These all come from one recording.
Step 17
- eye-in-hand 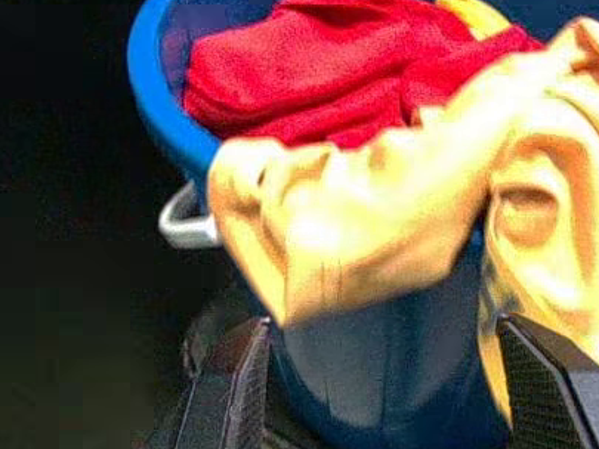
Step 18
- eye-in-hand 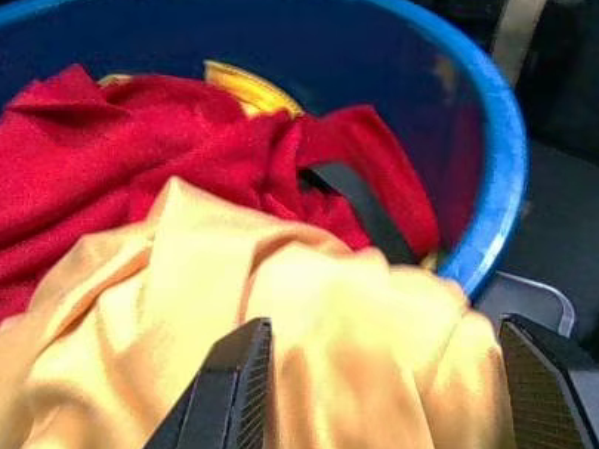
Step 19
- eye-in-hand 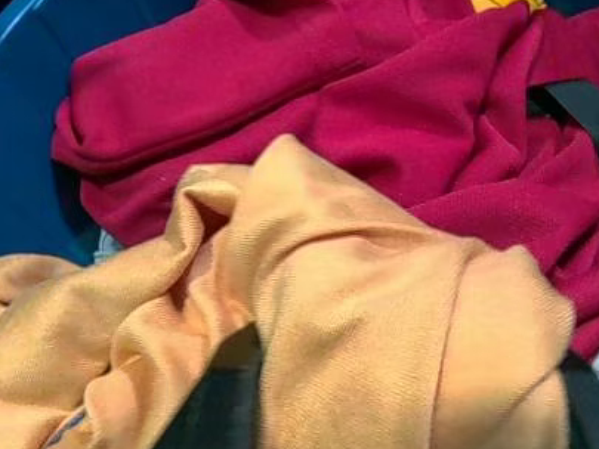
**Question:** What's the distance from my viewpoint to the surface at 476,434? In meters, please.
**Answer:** 0.073

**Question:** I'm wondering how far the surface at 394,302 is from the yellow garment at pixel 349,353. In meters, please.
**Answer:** 0.010

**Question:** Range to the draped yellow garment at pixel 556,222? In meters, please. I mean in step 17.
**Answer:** 0.185

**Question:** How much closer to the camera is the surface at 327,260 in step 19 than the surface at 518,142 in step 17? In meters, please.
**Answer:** 0.101

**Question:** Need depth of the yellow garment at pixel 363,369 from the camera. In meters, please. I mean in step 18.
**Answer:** 0.112

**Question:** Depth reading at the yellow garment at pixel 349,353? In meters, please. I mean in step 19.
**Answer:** 0.079

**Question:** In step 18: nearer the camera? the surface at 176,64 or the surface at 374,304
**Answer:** surface at 374,304

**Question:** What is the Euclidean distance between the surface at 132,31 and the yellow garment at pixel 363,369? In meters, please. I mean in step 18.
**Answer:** 0.330

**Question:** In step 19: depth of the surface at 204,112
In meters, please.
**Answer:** 0.241

